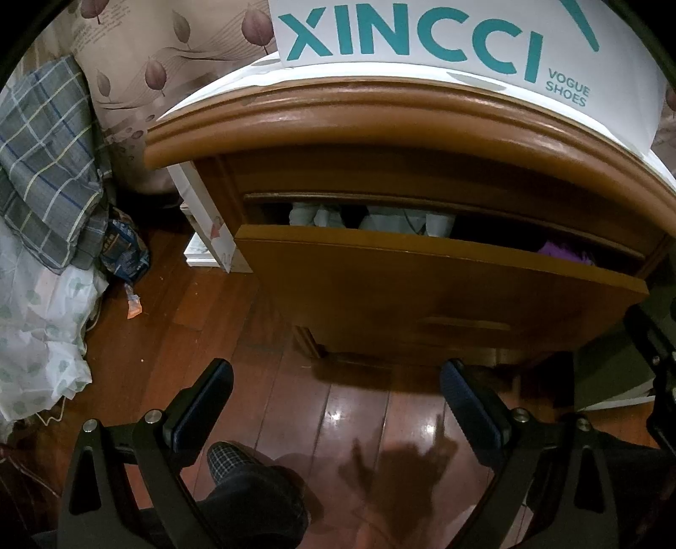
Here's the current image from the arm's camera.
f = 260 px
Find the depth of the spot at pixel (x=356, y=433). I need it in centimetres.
Depth: 43 centimetres.
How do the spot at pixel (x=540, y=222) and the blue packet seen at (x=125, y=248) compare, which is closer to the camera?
The spot at pixel (x=540, y=222), I think.
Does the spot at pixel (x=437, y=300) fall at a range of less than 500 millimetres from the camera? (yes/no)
yes
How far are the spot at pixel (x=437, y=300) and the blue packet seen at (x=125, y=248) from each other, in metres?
Looks like 0.88 metres.
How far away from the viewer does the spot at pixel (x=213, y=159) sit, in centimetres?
Roughly 15 centimetres.
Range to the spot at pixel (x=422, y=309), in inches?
It's 8 inches away.
